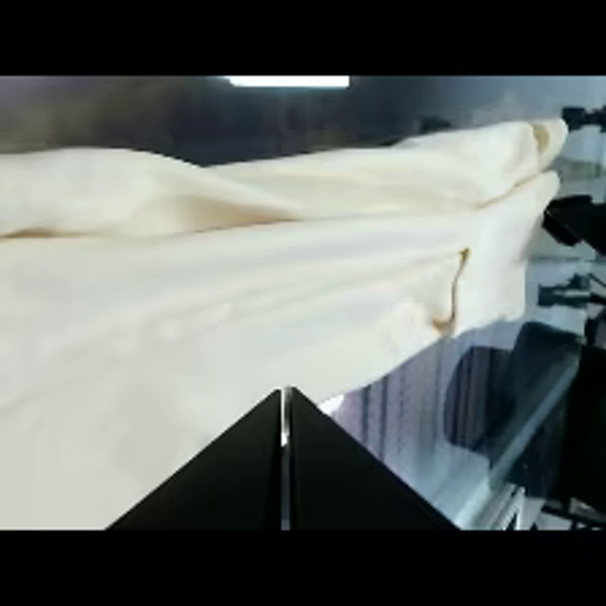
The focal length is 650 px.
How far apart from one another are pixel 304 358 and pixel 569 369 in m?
0.85

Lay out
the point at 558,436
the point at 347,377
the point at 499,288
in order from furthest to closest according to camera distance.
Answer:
the point at 558,436 → the point at 499,288 → the point at 347,377

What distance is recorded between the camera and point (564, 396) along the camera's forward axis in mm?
1137

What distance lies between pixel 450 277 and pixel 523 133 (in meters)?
0.18

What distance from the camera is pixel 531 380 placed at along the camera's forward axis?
965 mm

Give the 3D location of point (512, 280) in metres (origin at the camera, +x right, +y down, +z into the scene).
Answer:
(0.268, -0.039, 0.758)

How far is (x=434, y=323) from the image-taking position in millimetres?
605

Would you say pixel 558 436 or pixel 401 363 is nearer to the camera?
pixel 401 363

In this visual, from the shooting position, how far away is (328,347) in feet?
1.48

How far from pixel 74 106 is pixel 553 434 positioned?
108.1cm

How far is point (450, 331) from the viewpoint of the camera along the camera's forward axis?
0.64m

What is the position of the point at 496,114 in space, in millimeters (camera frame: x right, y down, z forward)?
(210, -194, 636)

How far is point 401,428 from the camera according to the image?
60.0 centimetres

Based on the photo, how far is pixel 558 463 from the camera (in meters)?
1.24

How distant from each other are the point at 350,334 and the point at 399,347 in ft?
0.30

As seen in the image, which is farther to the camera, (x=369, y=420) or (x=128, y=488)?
(x=369, y=420)

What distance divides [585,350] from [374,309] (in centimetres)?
140.8

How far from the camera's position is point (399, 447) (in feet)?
1.99

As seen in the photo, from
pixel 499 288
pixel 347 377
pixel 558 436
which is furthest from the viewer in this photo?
pixel 558 436

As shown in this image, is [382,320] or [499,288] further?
[499,288]

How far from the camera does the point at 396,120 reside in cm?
47.7

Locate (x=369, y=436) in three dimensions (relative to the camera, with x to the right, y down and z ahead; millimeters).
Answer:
(73, 104, 548)

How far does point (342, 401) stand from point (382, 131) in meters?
0.20
